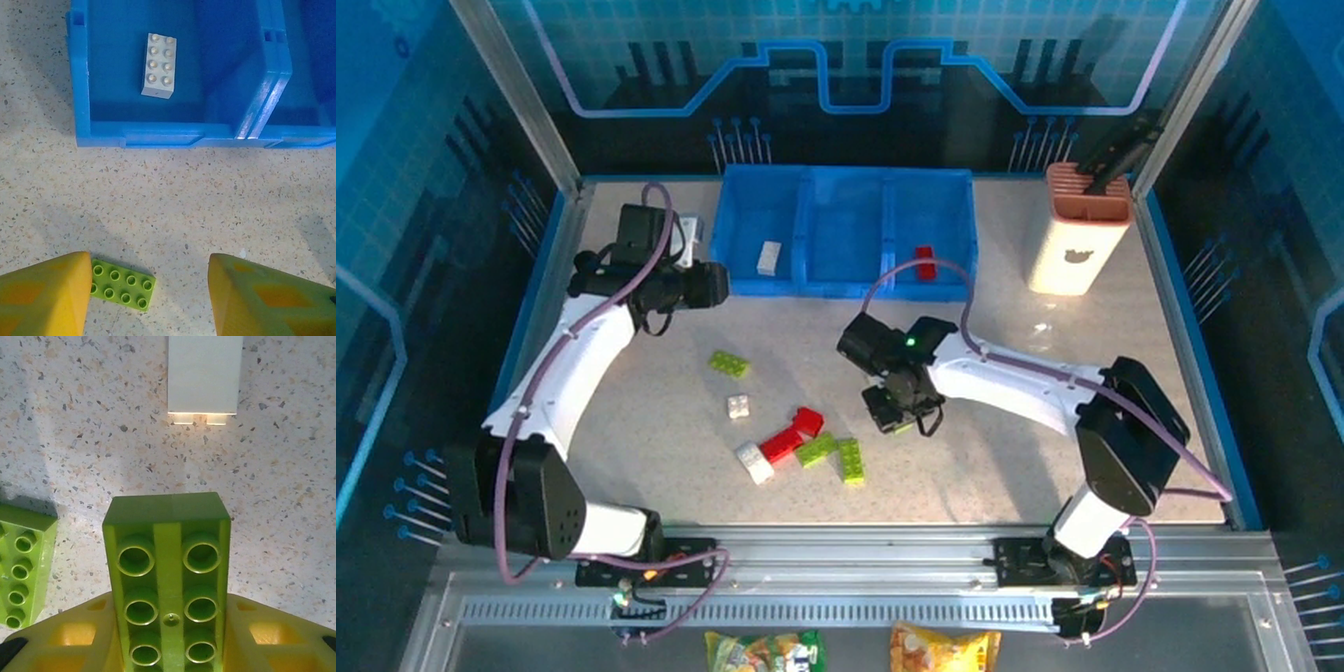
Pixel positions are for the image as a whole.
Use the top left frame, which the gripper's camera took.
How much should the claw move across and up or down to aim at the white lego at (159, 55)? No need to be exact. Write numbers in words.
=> One centimetre to the right and five centimetres up
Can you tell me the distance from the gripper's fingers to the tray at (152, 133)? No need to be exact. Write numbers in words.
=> Sixteen centimetres
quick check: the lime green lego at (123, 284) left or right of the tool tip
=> Left
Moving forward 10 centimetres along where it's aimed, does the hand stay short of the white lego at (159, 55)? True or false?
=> True
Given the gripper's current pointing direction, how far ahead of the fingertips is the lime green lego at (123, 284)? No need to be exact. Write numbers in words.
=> Eleven centimetres
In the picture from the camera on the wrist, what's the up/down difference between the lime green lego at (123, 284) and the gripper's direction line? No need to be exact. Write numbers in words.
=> Fourteen centimetres down
